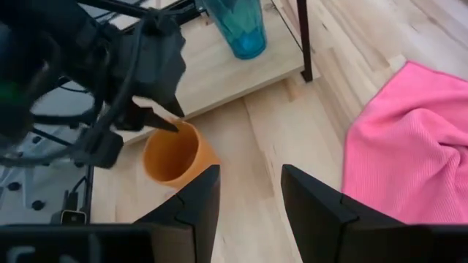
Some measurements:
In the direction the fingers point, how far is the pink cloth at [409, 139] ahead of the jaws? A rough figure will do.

The pink cloth at [409, 139]: 16 cm.

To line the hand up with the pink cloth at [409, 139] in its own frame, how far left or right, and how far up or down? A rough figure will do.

It's 20 cm right and 5 cm down.

